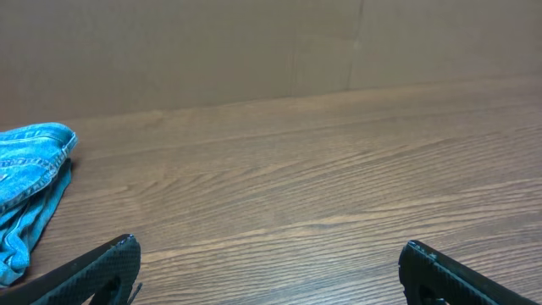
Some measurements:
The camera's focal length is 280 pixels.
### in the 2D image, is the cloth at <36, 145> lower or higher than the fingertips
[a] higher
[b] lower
a

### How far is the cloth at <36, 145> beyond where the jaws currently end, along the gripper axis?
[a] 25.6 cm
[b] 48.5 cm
a

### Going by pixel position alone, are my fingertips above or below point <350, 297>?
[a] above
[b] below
a

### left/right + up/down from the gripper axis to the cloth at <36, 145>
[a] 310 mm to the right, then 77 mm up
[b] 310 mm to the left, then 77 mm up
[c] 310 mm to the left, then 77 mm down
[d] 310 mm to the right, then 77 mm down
c

